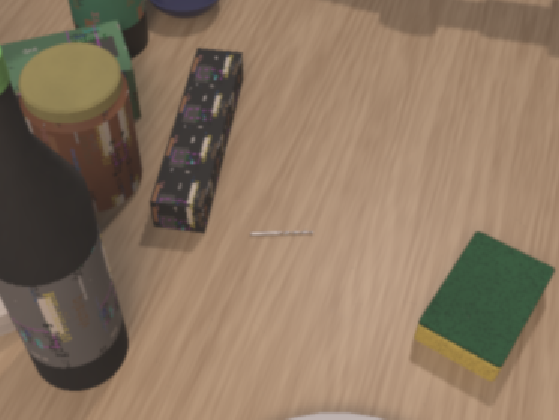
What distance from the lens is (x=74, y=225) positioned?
457 mm

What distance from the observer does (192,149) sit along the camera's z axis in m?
0.70

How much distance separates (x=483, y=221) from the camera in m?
0.70

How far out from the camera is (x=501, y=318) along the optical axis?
60.6cm

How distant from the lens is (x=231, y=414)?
0.58m

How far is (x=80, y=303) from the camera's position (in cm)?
50.7

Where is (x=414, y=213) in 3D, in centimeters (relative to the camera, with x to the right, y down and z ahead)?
(11.9, 0.3, 70.4)

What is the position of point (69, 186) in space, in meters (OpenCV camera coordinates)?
(-0.123, -0.014, 0.454)

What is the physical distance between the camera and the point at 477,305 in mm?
613

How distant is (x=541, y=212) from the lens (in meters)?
0.71

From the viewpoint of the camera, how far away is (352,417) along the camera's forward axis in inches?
22.09
